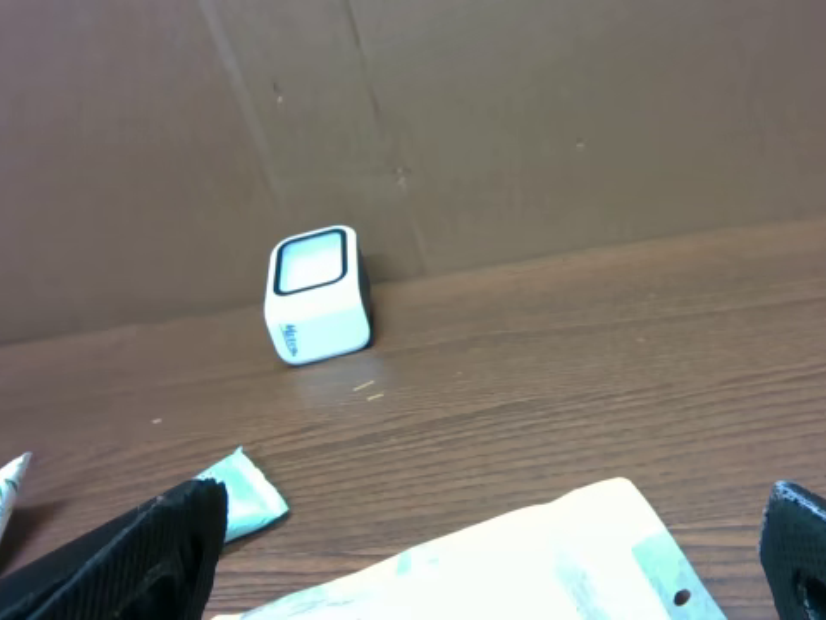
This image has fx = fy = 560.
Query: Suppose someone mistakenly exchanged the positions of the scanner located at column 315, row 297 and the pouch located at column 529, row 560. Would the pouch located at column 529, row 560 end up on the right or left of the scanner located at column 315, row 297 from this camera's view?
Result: left
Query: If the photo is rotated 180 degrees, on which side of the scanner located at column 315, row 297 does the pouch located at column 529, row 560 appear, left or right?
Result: left
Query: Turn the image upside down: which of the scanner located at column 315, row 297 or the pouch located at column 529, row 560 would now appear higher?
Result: the pouch
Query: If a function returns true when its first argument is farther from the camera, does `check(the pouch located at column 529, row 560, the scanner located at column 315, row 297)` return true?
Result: no
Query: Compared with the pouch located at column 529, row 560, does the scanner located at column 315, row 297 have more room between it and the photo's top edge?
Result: no
